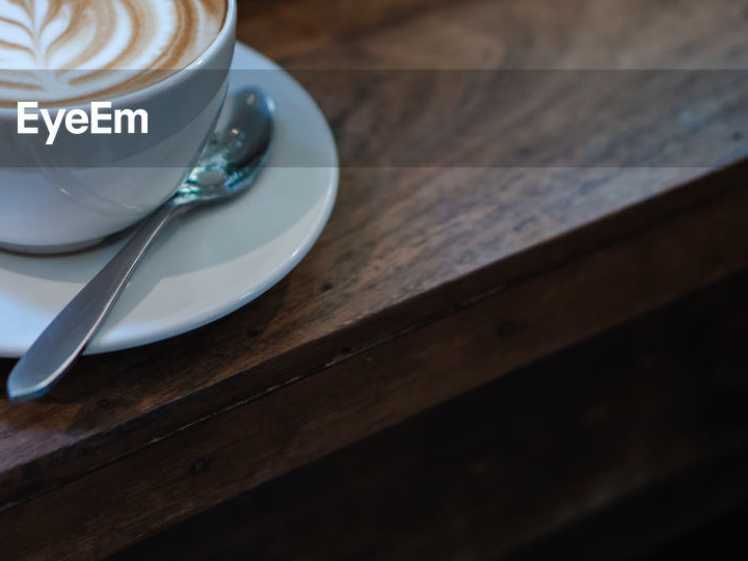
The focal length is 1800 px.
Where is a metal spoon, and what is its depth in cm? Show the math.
Location: (112, 279)
Endpoints: (10, 399), (271, 98)
Size in the image = sqrt((271 - 10)**2 + (399 - 98)**2) = 398 px
Actual size ~ 10.4 cm
Distance = focal length * actual size / size in the image = 1800 * 10.4 / 398 = 47.0 cm
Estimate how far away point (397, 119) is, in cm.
55.1
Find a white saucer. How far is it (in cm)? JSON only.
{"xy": [19, 289], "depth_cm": 45.7}
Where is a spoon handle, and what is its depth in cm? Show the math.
Location: (83, 313)
Endpoints: (14, 398), (176, 201)
Size in the image = sqrt((176 - 14)**2 + (398 - 201)**2) = 255 px
Actual size ~ 6.2 cm
Distance = focal length * actual size / size in the image = 1800 * 6.2 / 255 = 43.8 cm
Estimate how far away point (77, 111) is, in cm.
43.3
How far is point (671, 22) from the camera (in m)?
0.596
